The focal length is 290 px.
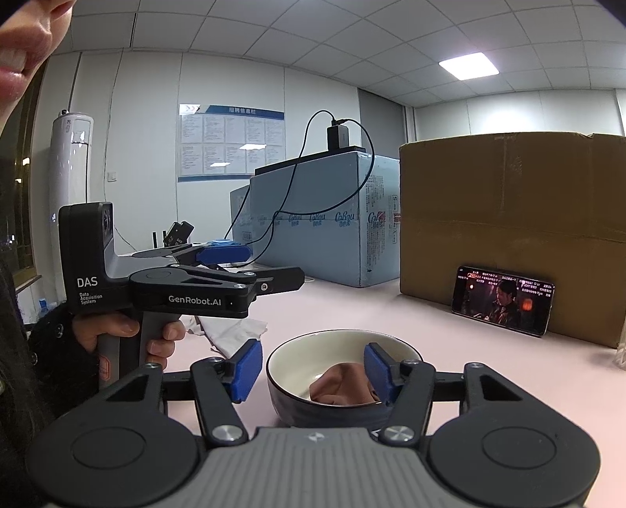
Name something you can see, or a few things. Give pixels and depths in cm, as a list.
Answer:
- pink table (352, 309): 49.3 cm
- pinkish cloth (338, 387): 21.9 cm

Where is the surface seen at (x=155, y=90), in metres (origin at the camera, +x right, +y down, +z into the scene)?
(-1.594, -1.705, 2.338)

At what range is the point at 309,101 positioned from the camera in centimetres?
342.5

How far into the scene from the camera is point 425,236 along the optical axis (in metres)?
0.503

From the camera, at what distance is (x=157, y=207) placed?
254.8 centimetres

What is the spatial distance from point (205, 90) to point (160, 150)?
2.725 ft

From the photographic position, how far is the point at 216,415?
6.0 cm

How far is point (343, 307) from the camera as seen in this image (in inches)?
19.96

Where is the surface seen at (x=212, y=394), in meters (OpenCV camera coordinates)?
(-0.027, 0.037, 0.069)

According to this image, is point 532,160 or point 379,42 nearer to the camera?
point 532,160

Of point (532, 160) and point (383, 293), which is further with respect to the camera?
point (383, 293)

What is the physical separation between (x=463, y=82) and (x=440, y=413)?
4.415m

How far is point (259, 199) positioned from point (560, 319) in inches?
32.94

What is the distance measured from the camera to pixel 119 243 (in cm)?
234.4

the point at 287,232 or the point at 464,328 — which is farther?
the point at 287,232

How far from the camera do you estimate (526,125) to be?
3013 mm

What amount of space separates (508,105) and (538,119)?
527mm

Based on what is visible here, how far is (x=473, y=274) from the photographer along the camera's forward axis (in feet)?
1.379
